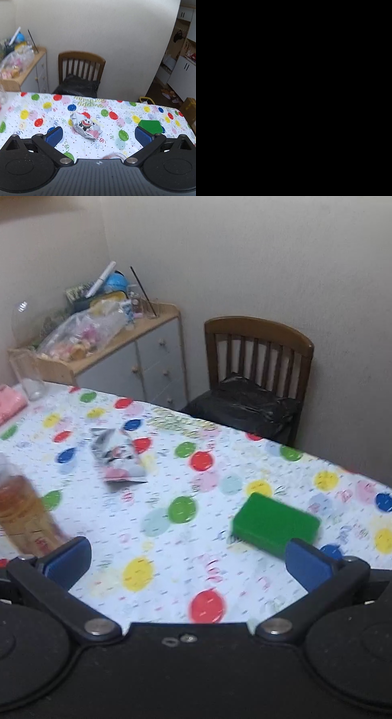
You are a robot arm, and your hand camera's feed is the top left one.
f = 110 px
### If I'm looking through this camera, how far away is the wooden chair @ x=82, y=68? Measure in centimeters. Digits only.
106.3

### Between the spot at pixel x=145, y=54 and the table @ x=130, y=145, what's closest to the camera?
table @ x=130, y=145

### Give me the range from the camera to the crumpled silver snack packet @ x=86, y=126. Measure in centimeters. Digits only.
37.7

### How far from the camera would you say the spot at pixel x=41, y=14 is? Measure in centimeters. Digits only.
66.6

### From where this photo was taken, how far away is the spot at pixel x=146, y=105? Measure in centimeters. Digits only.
57.3

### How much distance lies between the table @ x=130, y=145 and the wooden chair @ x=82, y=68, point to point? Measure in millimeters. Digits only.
870

